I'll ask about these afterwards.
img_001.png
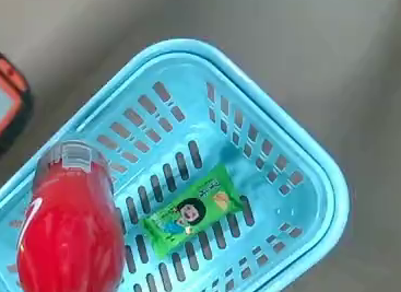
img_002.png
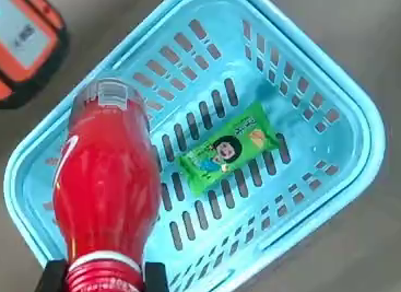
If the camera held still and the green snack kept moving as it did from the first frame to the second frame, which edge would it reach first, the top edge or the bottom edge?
the top edge
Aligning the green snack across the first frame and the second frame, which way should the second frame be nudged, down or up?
down
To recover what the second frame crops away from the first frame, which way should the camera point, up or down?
up
